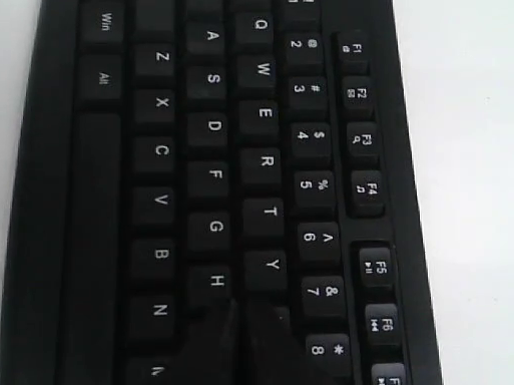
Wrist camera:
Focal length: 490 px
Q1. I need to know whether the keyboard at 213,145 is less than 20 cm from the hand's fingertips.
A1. Yes.

